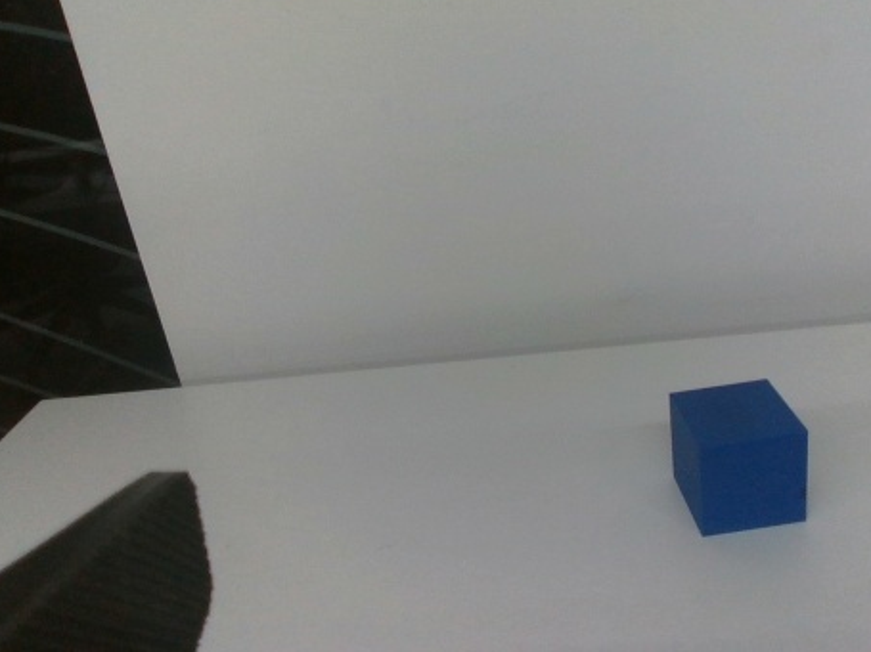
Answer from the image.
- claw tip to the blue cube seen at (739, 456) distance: 29.0 centimeters
